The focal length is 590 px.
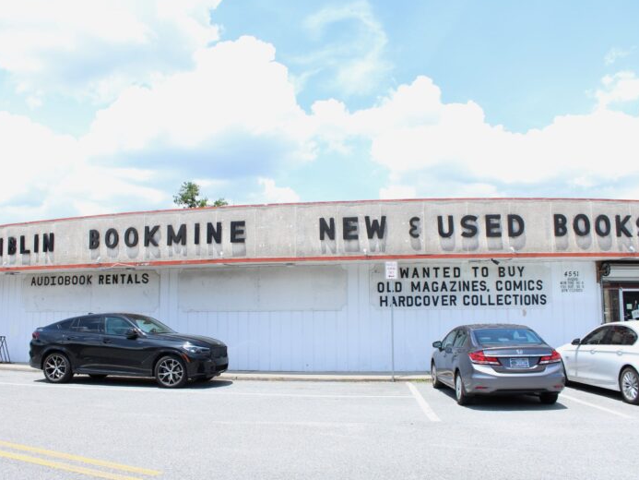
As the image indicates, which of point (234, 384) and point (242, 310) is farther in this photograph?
point (242, 310)

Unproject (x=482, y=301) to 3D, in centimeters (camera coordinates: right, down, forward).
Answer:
(450, 169, 1648)

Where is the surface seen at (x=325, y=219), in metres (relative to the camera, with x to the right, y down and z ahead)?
(0.15, -0.56, 16.09)

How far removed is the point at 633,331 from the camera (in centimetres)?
1085

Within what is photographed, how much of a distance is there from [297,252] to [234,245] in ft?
5.91

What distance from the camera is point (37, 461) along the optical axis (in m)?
6.42

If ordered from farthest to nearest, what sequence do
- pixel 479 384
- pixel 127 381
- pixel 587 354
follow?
pixel 127 381
pixel 587 354
pixel 479 384

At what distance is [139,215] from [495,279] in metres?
10.4

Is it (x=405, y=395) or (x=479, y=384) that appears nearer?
(x=479, y=384)

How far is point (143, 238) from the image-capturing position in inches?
677

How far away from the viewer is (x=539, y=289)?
16.5 m

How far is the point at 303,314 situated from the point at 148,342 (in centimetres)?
493

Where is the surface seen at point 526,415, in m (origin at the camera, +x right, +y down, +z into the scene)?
(3.23, 2.75, 9.36)

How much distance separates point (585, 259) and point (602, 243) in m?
0.71

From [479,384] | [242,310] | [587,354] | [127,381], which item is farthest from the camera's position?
[242,310]

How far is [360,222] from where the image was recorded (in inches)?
630

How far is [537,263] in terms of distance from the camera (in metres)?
16.6

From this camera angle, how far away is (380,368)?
16.2m

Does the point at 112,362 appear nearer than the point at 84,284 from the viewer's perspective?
Yes

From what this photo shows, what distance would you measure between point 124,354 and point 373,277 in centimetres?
701

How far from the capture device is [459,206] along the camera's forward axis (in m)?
15.9

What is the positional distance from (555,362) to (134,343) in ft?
28.5

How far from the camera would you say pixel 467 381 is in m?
10.0
